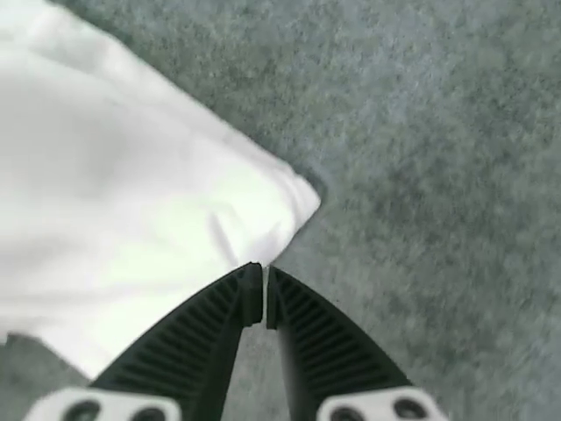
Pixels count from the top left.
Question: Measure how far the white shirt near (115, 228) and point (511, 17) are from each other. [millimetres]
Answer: 227 millimetres

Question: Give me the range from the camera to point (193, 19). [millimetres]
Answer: 190 millimetres

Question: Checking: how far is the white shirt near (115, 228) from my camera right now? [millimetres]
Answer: 197 millimetres

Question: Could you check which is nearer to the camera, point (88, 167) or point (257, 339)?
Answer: point (88, 167)

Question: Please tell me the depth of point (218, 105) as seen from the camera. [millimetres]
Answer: 198 millimetres

